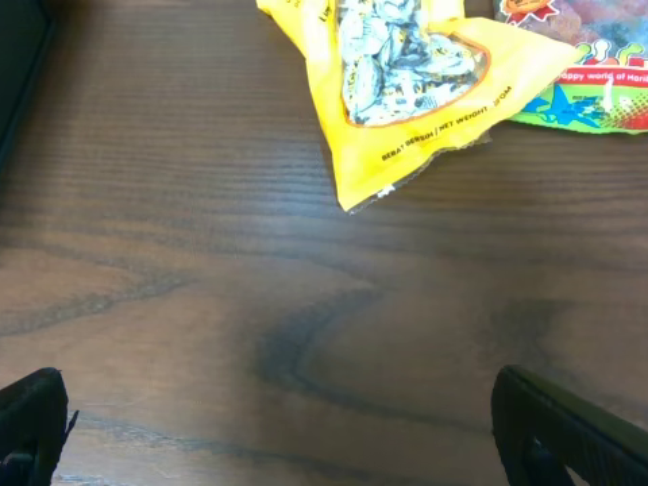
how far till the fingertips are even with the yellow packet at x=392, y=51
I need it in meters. About 0.139 meters
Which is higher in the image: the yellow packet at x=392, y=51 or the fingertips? The yellow packet at x=392, y=51
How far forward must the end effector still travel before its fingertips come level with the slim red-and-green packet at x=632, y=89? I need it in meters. About 0.140 meters
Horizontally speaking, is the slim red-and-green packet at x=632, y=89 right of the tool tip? Yes
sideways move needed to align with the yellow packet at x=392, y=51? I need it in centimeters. Right 5.2 centimeters
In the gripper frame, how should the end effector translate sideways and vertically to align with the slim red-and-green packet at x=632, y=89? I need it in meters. Right 0.165 meters, then up 0.052 meters
